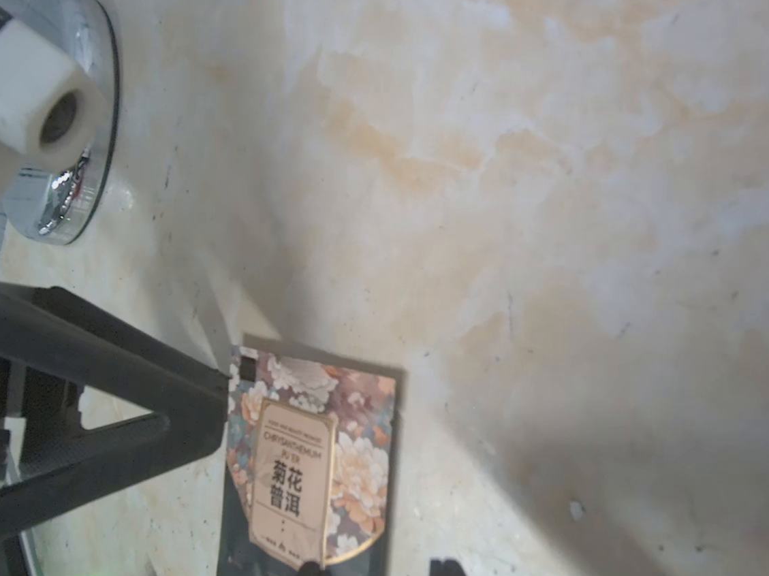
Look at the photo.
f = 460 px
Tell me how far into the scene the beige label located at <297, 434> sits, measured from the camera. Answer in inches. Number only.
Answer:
6
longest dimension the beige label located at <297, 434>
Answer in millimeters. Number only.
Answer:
52
